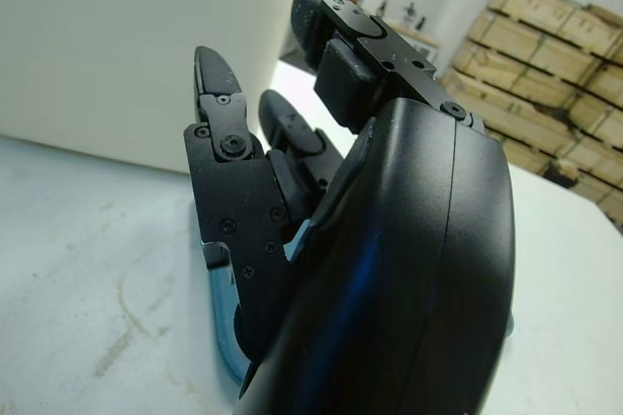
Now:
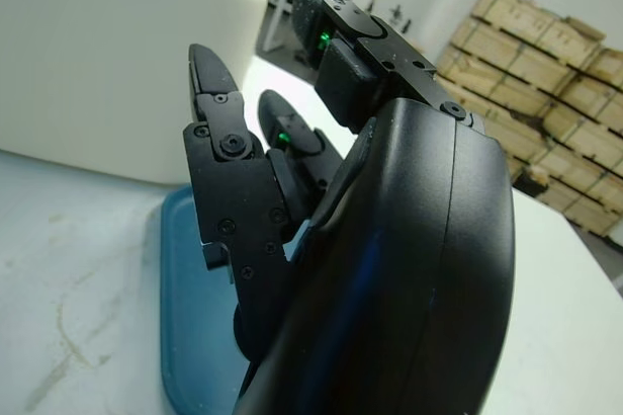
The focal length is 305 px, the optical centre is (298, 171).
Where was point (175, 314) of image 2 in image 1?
[223, 291]
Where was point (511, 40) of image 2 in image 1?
[531, 32]
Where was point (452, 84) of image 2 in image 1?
[472, 79]
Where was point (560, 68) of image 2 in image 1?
[584, 57]
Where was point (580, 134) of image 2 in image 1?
[608, 124]
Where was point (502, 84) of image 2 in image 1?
[523, 77]
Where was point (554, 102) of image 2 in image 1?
[580, 93]
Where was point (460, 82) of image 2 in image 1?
[480, 76]
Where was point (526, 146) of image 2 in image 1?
[552, 139]
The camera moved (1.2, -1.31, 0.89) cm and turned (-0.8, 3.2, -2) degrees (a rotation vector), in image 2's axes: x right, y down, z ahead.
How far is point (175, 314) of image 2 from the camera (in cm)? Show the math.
In image 1: (223, 291)
Lens distortion: small
With the camera's turn undone = (223, 291) rotated by (0.8, -3.2, 2) degrees = (201, 285)
Shift in y = 285 - 314 = -29 px
Pixels from centre = 285 - 171 = 114 px
Depth = (focal length · move down - pixels from centre · move ahead) / shift = (305 · (-1.31) - 114 · 0.89) / (-29) = (-399.55 - 101.46) / (-29) = -501.01 / (-29) = 17.3 cm
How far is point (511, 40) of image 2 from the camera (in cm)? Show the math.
In image 1: (531, 32)
Lens distortion: small
With the camera's turn undone = (531, 32) rotated by (0.8, -3.2, 2) degrees = (511, 40)
Shift in x = 511 - 511 = 0 px, too small to triangulate
Depth by eye ≈ 263.1 cm
